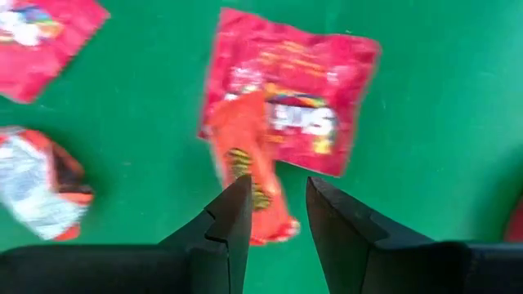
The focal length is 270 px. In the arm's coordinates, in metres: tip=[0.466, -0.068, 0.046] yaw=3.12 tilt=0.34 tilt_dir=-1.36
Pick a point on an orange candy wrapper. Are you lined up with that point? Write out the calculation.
Orange candy wrapper: pixel (239, 126)
Where the gripper would land: (284, 176)
Offset right in the image: about -0.023 m
Offset up in the image: about 0.028 m
Image right, in the arm's axes = (cos(yaw), sin(yaw)) = (cos(3.12), sin(3.12)) = (-1.000, 0.022)
Image up, in the arm's axes = (-sin(yaw), cos(yaw)) = (-0.022, -1.000)
Move = offset right * image right + offset up * image up = -0.023 * (-1.000, 0.022) + 0.028 * (-0.022, -1.000) = (0.022, -0.029) m
Goal = tip + move = (0.466, -0.068) + (0.022, -0.029) = (0.488, -0.097) m
Length of the move = sqrt(0.022^2 + (-0.029)^2) = 0.036 m
Lined up (within 0.02 m)? 0.036 >= 0.02, so no
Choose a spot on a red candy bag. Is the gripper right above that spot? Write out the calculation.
Red candy bag: pixel (47, 27)
Where the gripper would land: (284, 176)
Offset right in the image: about -0.128 m
Offset up in the image: about 0.081 m
Image right, in the arm's axes = (cos(yaw), sin(yaw)) = (cos(3.12), sin(3.12)) = (-1.000, 0.022)
Image up, in the arm's axes = (-sin(yaw), cos(yaw)) = (-0.022, -1.000)
Move = offset right * image right + offset up * image up = -0.128 * (-1.000, 0.022) + 0.081 * (-0.022, -1.000) = (0.126, -0.084) m
Goal = tip + move = (0.466, -0.068) + (0.126, -0.084) = (0.592, -0.152) m
Length of the move = sqrt(0.126^2 + (-0.084)^2) = 0.151 m
Lined up (within 0.02 m)? 0.151 >= 0.02, so no
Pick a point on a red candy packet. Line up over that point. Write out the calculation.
Red candy packet: pixel (311, 69)
Where the gripper would land: (284, 176)
Offset right in the image: about 0.013 m
Offset up in the image: about 0.058 m
Image right, in the arm's axes = (cos(yaw), sin(yaw)) = (cos(3.12), sin(3.12)) = (-1.000, 0.022)
Image up, in the arm's axes = (-sin(yaw), cos(yaw)) = (-0.022, -1.000)
Move = offset right * image right + offset up * image up = 0.013 * (-1.000, 0.022) + 0.058 * (-0.022, -1.000) = (-0.014, -0.058) m
Goal = tip + move = (0.466, -0.068) + (-0.014, -0.058) = (0.452, -0.126) m
Length of the move = sqrt((-0.014)^2 + (-0.058)^2) = 0.060 m
Already lined up (within 0.02 m)? 0.060 >= 0.02, so no
